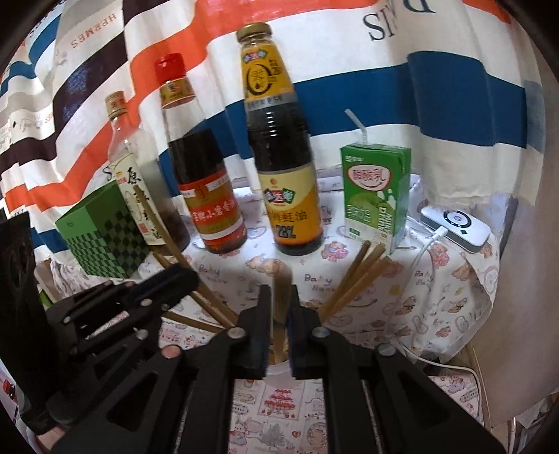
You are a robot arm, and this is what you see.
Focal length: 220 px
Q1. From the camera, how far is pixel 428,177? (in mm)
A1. Approx. 131 mm.

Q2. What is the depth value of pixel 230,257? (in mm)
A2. Approx. 260 mm.

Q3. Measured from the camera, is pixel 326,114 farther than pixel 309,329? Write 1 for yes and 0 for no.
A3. 1

